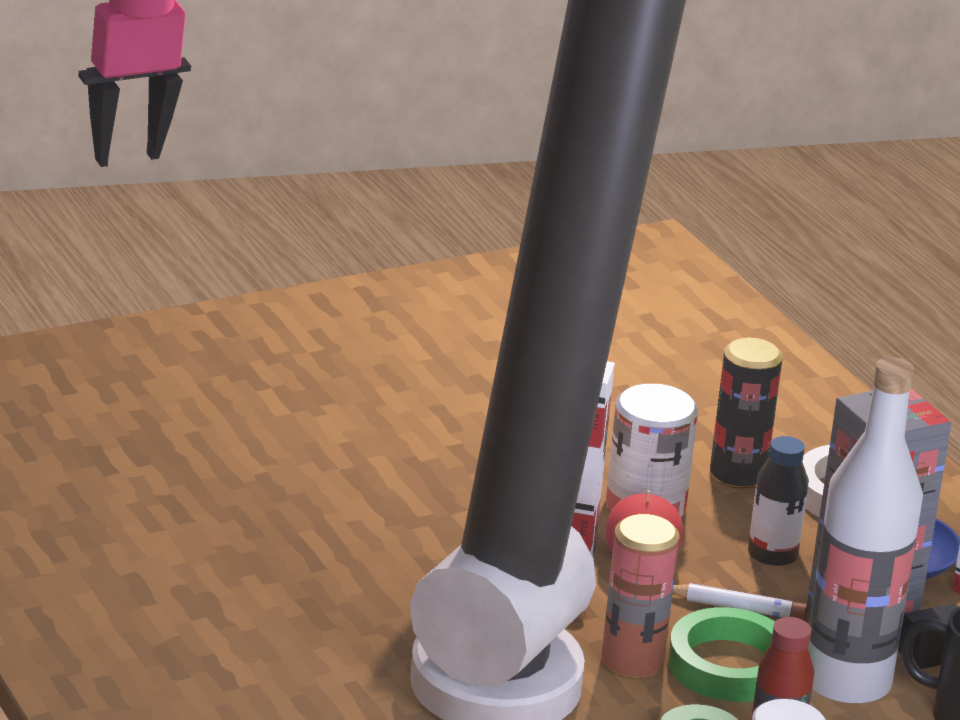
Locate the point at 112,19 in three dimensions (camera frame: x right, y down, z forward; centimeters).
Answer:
(-28.9, -26.8, 251.9)

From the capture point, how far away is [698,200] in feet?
17.762

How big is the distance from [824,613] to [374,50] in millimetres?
2812

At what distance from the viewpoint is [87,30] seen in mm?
5162

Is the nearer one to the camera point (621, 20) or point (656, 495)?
point (621, 20)

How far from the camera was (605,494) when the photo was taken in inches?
115.01

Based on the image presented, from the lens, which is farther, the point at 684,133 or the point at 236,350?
the point at 684,133

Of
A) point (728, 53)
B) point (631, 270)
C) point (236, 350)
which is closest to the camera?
point (236, 350)

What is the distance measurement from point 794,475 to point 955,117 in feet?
9.813

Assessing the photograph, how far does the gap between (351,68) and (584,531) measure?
103.70 inches

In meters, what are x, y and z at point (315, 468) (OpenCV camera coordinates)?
(-0.150, 0.099, 2.925)

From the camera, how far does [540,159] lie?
2.377m

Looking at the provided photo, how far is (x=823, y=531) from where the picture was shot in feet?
8.604

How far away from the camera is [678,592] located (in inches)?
109.19

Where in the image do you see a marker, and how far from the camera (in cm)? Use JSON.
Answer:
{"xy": [741, 601], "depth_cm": 276.2}

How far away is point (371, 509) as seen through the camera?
2871 mm

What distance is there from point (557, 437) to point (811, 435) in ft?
2.040

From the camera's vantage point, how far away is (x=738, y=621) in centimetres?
272.0
